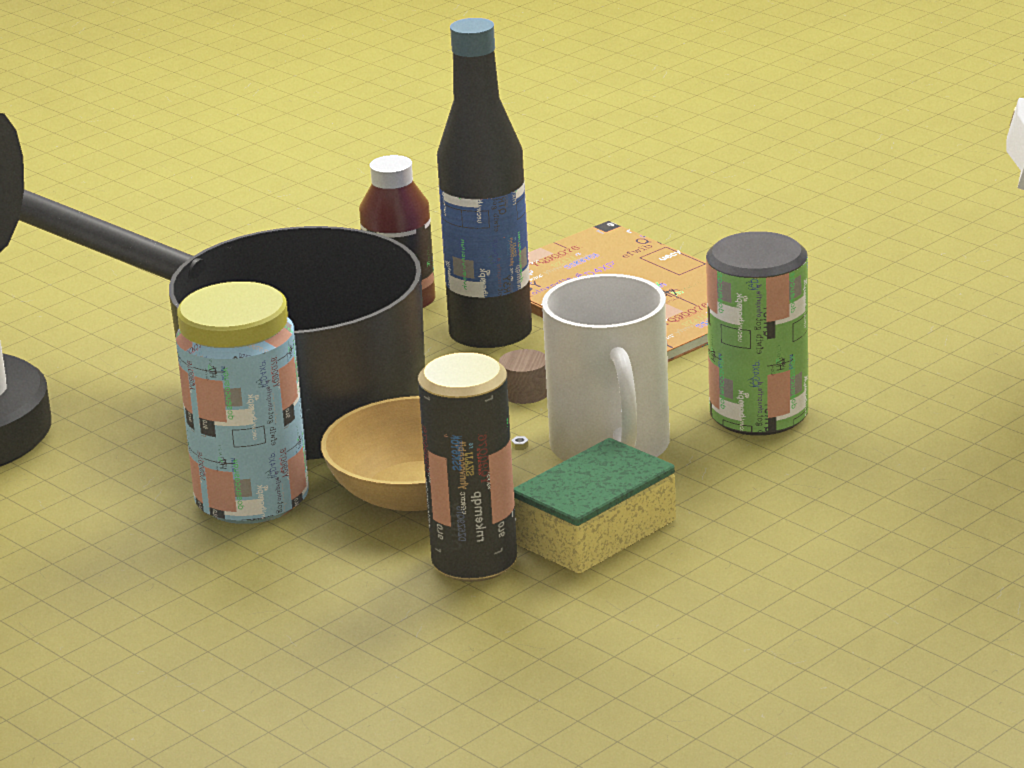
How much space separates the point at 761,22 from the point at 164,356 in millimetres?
781

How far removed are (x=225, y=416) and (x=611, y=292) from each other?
0.28m

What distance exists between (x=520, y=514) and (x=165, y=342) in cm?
40.8

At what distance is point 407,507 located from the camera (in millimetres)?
1831

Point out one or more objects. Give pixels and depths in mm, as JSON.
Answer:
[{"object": "mug", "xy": [606, 364], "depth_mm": 1855}, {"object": "can", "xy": [468, 466], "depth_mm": 1732}]

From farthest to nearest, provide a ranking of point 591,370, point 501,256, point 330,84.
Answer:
point 330,84 → point 501,256 → point 591,370

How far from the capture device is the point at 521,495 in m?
1.78

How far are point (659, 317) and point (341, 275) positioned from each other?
10.94 inches

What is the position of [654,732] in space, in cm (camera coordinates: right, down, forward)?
(7.9, 19.4, 161.9)

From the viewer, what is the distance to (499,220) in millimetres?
2014

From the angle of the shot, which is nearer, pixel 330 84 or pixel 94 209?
pixel 94 209

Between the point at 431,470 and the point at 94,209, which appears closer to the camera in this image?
the point at 431,470

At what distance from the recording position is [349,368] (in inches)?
74.82

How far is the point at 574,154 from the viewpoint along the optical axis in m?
2.36

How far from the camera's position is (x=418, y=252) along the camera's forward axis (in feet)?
6.89

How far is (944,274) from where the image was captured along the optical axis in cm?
212.6

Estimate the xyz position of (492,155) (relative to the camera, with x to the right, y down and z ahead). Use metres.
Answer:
(-0.013, -0.157, 1.994)

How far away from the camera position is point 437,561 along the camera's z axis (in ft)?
5.83
